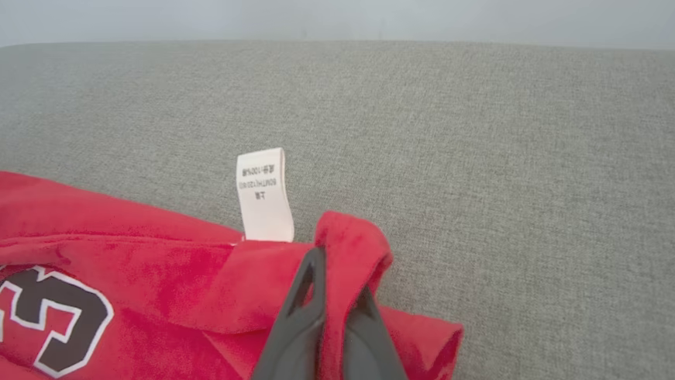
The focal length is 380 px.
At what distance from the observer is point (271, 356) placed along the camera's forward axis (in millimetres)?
66

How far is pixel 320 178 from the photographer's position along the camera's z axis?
0.207m

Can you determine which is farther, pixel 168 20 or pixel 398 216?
pixel 168 20

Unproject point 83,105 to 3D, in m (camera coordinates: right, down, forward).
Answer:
(-0.209, -0.070, 0.314)

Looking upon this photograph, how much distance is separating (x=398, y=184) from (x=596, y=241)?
89mm

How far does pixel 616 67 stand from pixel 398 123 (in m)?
0.147

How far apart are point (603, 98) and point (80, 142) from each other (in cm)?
34.2

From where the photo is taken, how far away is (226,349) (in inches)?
5.49

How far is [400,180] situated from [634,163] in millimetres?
112

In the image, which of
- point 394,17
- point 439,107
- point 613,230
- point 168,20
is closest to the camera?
point 613,230

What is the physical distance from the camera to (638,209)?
0.535 ft

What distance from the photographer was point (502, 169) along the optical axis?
190mm

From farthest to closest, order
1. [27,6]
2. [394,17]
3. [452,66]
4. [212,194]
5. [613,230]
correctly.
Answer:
[27,6] → [394,17] → [452,66] → [212,194] → [613,230]

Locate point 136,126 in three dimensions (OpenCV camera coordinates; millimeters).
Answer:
(-143, -46, 274)

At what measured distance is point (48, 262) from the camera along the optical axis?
0.178 meters

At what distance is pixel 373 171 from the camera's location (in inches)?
8.01

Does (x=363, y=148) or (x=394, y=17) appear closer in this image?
(x=363, y=148)

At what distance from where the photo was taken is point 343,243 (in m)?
0.095

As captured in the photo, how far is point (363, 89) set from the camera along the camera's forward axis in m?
0.262

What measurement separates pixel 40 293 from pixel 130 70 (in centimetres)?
23.9

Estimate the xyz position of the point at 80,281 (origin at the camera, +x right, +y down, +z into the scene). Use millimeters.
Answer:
(-120, 43, 173)

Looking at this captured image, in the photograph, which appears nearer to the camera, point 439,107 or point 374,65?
point 439,107

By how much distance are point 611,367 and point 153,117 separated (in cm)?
29.8
